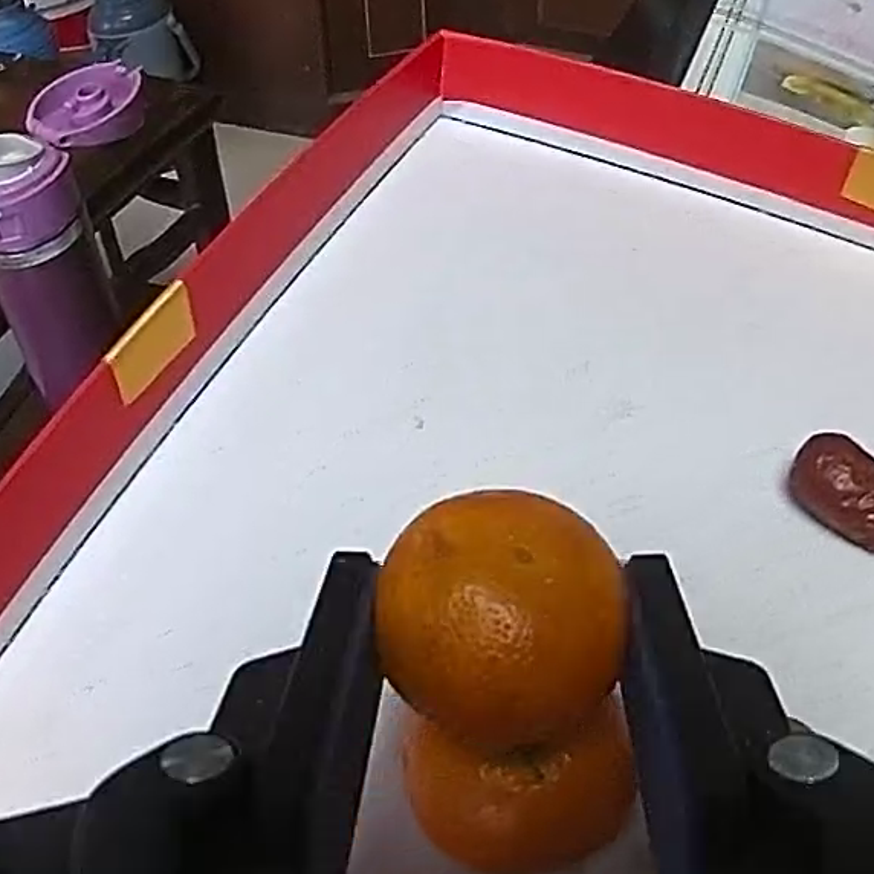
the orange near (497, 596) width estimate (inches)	1.2
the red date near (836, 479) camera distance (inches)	6.8
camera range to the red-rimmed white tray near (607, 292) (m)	0.225
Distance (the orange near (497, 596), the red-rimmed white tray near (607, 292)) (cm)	13.3
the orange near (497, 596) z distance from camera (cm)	10.1
